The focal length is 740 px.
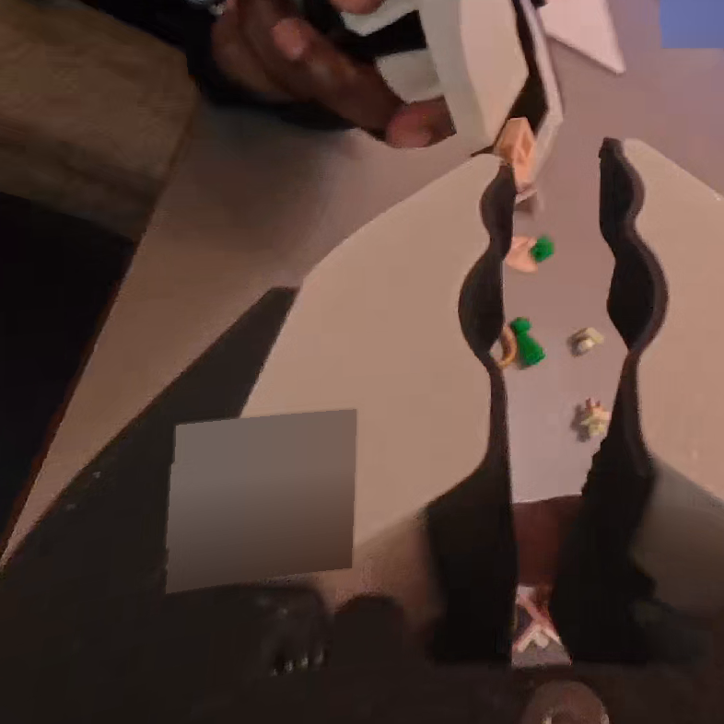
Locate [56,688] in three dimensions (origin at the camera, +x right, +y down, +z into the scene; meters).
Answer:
(-0.020, 0.023, 0.069)

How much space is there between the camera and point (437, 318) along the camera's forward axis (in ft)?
0.295

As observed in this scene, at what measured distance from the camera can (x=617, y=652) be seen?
212 mm

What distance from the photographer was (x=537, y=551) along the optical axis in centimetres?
23.0

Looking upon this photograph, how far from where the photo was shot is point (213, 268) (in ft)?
0.752

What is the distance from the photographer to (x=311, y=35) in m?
0.202

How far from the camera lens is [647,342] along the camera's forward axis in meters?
0.081

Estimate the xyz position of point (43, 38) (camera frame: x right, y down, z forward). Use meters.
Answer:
(-0.418, -0.452, 1.106)

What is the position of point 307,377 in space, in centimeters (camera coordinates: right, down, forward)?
(-0.5, 0.1, 8.7)

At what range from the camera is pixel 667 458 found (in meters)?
0.069

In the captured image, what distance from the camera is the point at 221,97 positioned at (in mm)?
255

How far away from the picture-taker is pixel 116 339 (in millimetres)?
210
